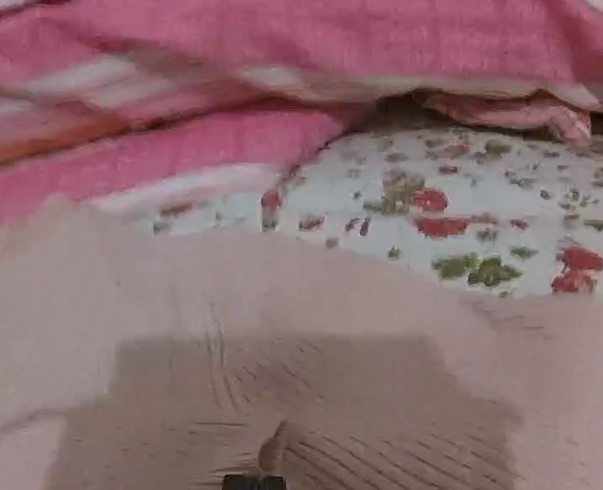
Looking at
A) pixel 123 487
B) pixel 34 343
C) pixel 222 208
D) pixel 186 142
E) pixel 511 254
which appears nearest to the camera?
pixel 123 487

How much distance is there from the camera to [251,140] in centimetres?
31.2

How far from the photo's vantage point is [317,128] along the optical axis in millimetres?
328

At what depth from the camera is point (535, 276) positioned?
0.626 ft

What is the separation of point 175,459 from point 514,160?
0.854 ft

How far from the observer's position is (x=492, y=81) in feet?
0.971

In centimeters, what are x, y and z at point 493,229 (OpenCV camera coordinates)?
(8.6, -1.0, 22.4)

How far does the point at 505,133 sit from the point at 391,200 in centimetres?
13.4

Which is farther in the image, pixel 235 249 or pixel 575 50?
pixel 575 50

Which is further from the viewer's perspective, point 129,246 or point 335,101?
point 335,101

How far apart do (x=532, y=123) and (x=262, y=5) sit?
0.608 ft

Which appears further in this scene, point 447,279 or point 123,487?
point 447,279

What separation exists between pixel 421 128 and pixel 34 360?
0.920ft

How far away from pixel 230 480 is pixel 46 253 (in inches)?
6.98

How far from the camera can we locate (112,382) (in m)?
0.154

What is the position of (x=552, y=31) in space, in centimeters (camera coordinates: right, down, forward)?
(15.5, -14.1, 27.8)

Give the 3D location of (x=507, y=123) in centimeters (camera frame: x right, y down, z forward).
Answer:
(13.7, -8.6, 32.2)

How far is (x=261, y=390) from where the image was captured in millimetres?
143

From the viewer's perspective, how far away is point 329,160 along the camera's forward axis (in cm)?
31.1

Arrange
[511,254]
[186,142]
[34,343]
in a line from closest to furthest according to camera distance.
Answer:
[34,343], [511,254], [186,142]

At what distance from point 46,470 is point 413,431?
4.04 inches

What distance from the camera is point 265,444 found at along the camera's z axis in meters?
0.123

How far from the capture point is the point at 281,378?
0.481ft
